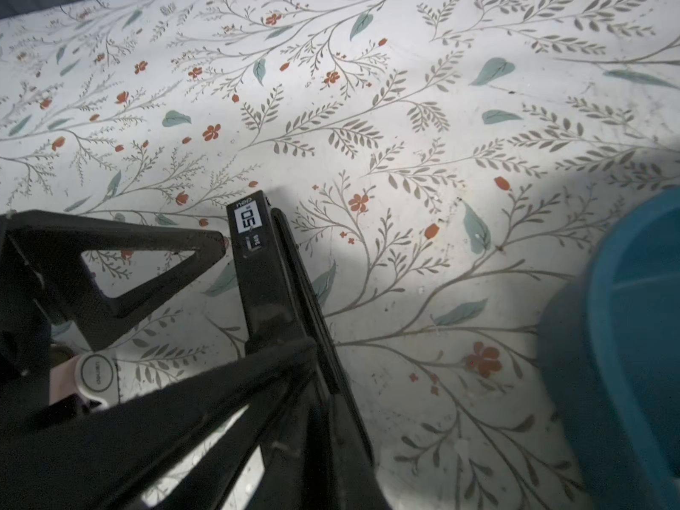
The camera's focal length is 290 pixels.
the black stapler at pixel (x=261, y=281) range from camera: 132 millimetres
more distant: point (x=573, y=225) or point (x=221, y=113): Point (x=221, y=113)
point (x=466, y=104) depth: 202 millimetres
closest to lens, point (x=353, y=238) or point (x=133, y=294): Point (x=133, y=294)
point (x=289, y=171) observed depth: 205 millimetres
